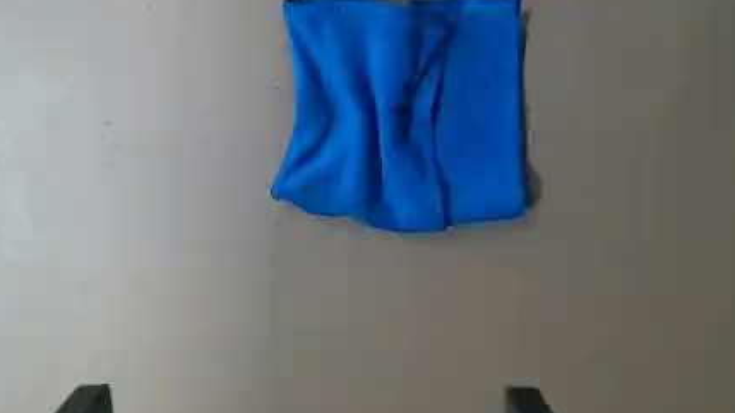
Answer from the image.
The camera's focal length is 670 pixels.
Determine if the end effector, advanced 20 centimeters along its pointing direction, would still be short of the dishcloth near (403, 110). Yes.
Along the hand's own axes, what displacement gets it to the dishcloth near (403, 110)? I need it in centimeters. Right 4.0 centimeters; up 5.5 centimeters; forward 26.3 centimeters.
